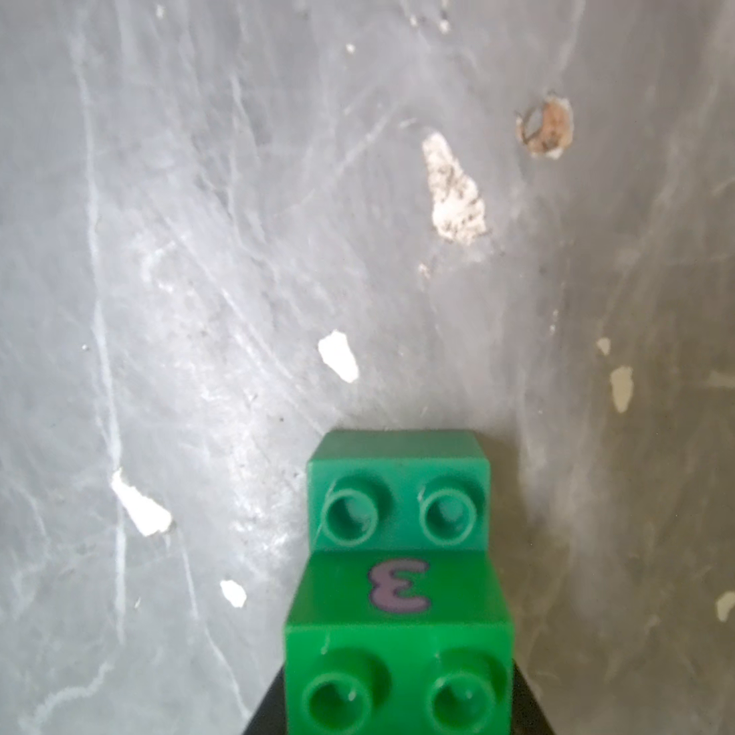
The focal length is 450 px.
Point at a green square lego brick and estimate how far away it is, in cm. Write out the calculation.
Location: (397, 489)
Edge pixels: (307, 491), (489, 489)
Span in pixels = √((489 − 307)² + (491 − 489)²) = 182 px
Physical span ≈ 3.2 cm
Depth = focal length × physical span ÷ span in pixels = 450 × 3.2 ÷ 182 = 7.9 cm
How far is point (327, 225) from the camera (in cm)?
9.2
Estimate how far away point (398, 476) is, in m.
0.08
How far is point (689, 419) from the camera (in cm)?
9.8
